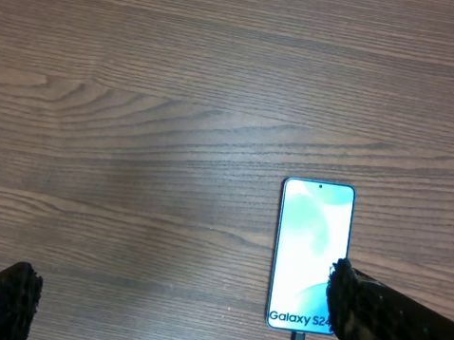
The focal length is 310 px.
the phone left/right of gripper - Right.
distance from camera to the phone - 31.9 centimeters.
